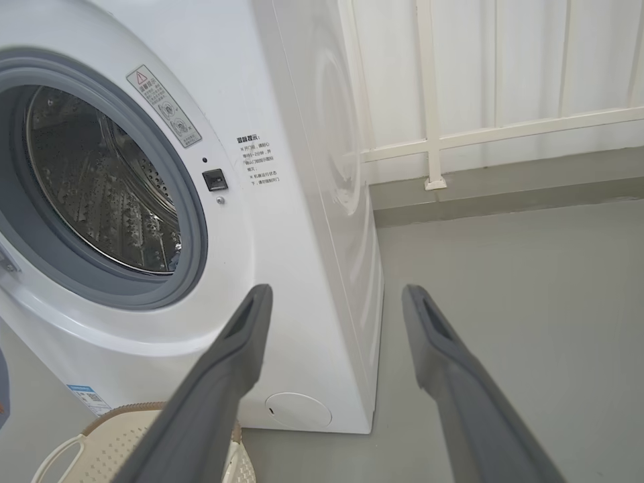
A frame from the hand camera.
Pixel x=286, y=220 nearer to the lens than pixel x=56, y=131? Yes
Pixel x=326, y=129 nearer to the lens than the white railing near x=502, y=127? Yes
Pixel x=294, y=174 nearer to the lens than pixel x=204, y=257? Yes
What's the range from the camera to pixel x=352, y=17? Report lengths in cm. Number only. 86
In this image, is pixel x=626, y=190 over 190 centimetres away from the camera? No
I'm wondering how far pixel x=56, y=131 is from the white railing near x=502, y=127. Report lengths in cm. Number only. 108
